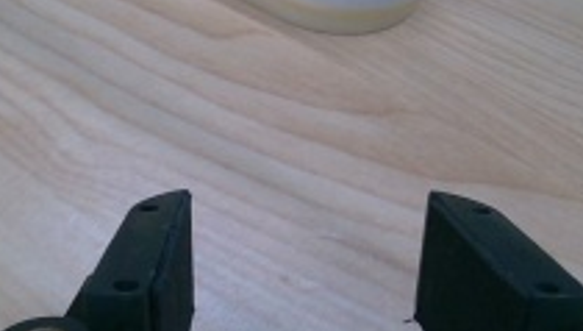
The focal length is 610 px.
(1) Report the depth value at the surface at 1,190.
A: 50.5 cm
B: 26.6 cm
C: 14.0 cm
Solution: C: 14.0 cm
(2) Please identify which of the surface at 134,15 and the surface at 48,207 is nearest the camera.
A: the surface at 48,207
B: the surface at 134,15
Solution: A: the surface at 48,207
(3) Give the depth of the surface at 456,9 relative to the camera.
A: 21.7 cm
B: 46.4 cm
Solution: A: 21.7 cm
(4) distance from camera to the surface at 56,40?
A: 4.7 cm
B: 17.5 cm
C: 9.1 cm
D: 2.5 cm
Solution: B: 17.5 cm
(5) Work out whether the surface at 328,101 or the surface at 337,248 is the more distant one.
A: the surface at 328,101
B: the surface at 337,248
Solution: A: the surface at 328,101
(6) Find the distance between the surface at 328,101 and the surface at 337,248.
A: 2.7 cm
B: 1.5 cm
C: 9.3 cm
D: 5.0 cm
Solution: D: 5.0 cm
